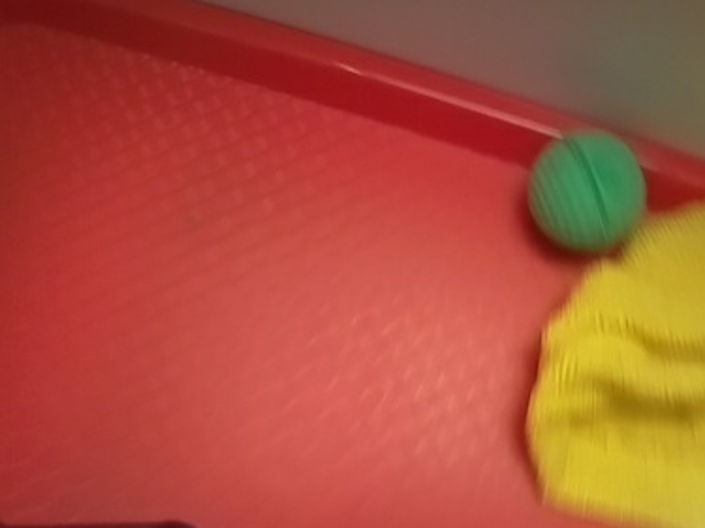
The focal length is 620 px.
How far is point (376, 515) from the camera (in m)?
0.200
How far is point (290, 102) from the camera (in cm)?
22.7
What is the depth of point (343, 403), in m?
0.207
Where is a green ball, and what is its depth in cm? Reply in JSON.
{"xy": [589, 183], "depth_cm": 19.7}
